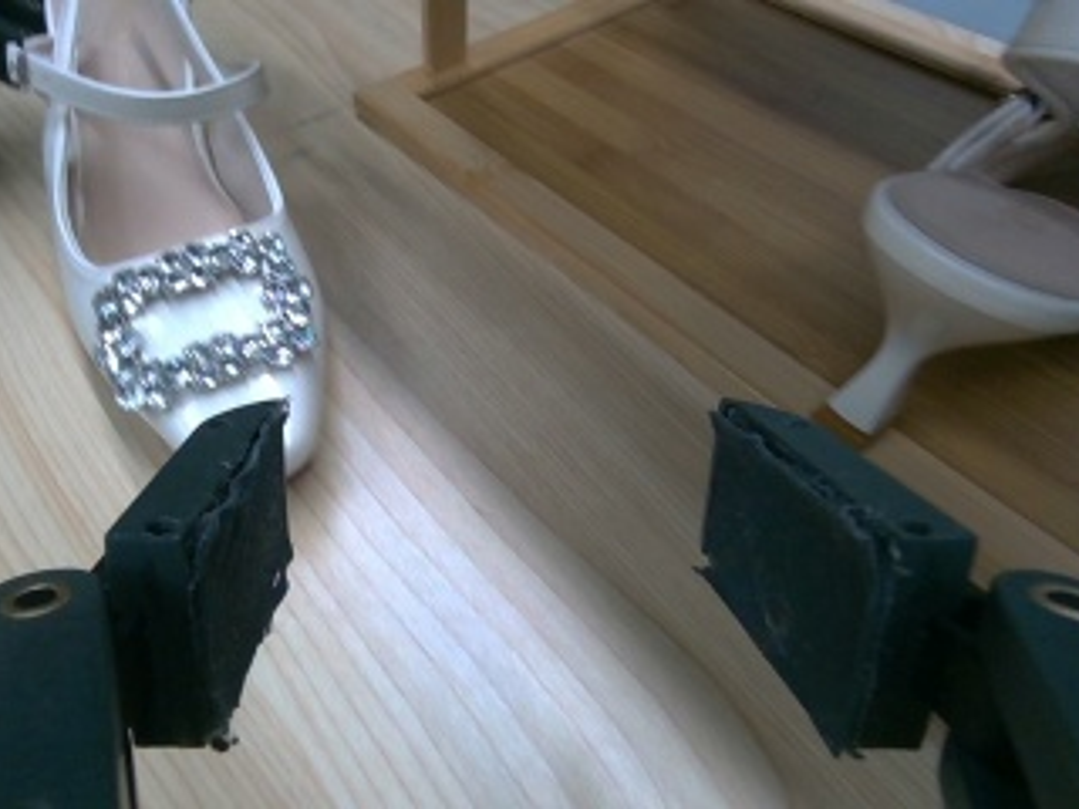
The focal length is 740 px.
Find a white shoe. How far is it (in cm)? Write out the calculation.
Position in the image: (190, 278)
Edges: (61, 265), (284, 209)
Size in the image = √((284 − 61)² + (265 − 209)²) = 230 px
Physical size ≈ 6.7 cm
Depth = focal length × physical size ÷ size in the image = 740 × 6.7 ÷ 230 = 21.6 cm
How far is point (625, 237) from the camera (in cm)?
26.0
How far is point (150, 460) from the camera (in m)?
0.216
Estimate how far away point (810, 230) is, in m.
0.259
